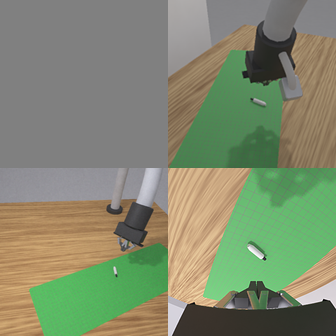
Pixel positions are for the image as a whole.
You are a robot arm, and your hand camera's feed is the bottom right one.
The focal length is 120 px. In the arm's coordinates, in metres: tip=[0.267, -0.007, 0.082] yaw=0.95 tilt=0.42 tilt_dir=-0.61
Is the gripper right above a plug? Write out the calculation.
Plug: pixel (256, 252)
Where the gripper would land: (253, 235)
Error right in the image: about 0.005 m
Error up in the image: about -0.026 m
Image right, in the arm's axes = (cos(yaw), sin(yaw)) = (cos(0.95), sin(0.95)) = (0.582, 0.813)
Image up, in the arm's axes = (-sin(yaw), cos(yaw)) = (-0.813, 0.582)
Move = error right * image right + error up * image up = 0.005 * (0.582, 0.813) + (-0.026) * (-0.813, 0.582) = (0.024, -0.011) m
New position = tip + move = (0.267, -0.007) + (0.024, -0.011) = (0.291, -0.018) m
Length of the move = sqrt(0.024^2 + (-0.011)^2) = 0.026 m
Lined up (within 0.02 m)? 0.026 >= 0.02, so no
